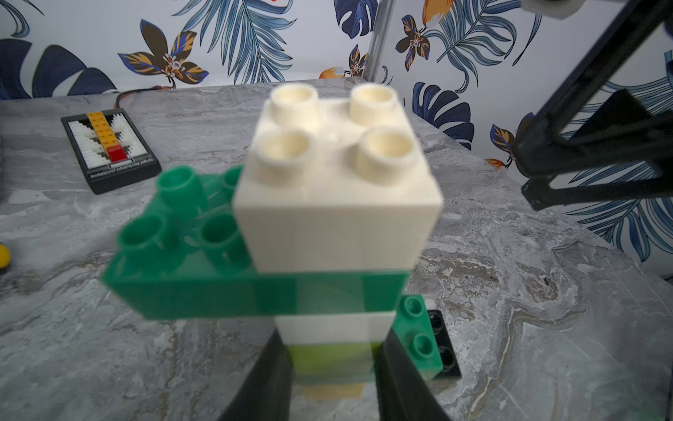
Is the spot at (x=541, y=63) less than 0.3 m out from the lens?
no
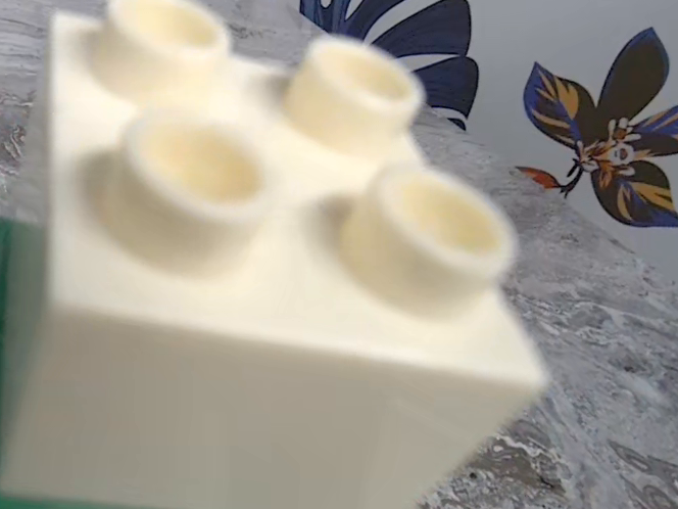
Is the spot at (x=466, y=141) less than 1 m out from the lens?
yes
